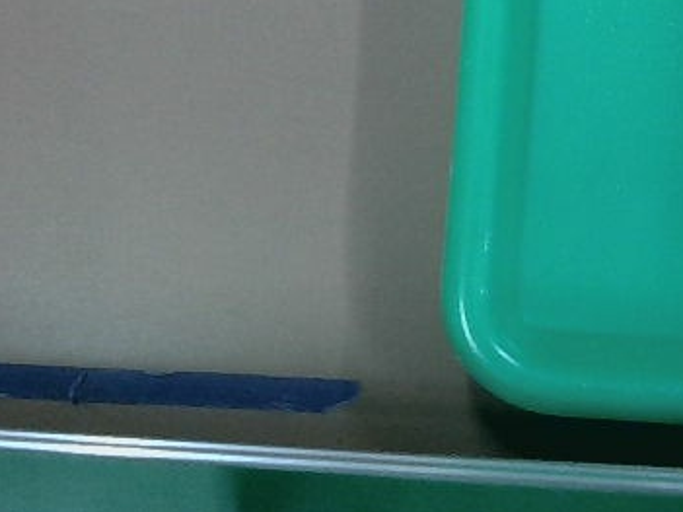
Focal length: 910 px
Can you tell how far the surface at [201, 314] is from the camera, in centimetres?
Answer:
25.5
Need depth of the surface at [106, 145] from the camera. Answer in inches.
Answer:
10.2
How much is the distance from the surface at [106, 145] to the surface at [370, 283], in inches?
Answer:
3.3
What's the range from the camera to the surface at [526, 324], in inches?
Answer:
9.7
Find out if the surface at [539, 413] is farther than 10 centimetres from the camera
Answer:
Yes
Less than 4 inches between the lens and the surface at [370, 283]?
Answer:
No
